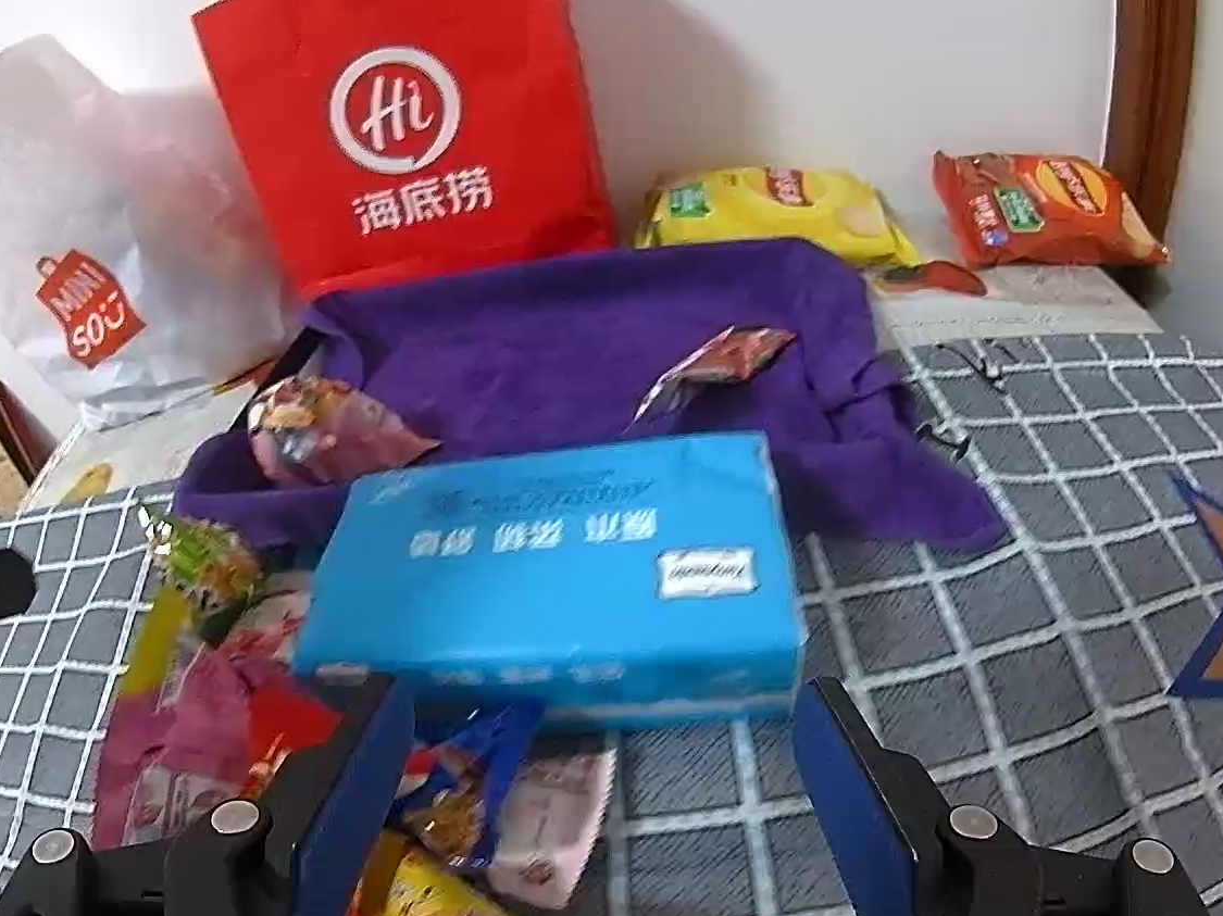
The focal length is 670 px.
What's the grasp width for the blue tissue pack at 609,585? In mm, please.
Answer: About 90 mm across.
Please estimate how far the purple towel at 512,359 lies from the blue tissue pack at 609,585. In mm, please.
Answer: Roughly 231 mm in a straight line.
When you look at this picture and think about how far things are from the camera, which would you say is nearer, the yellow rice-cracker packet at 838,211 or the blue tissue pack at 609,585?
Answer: the blue tissue pack
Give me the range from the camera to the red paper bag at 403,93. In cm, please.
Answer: 33.3 cm from the camera.
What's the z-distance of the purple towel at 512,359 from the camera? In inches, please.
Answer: That's 15.1 in.
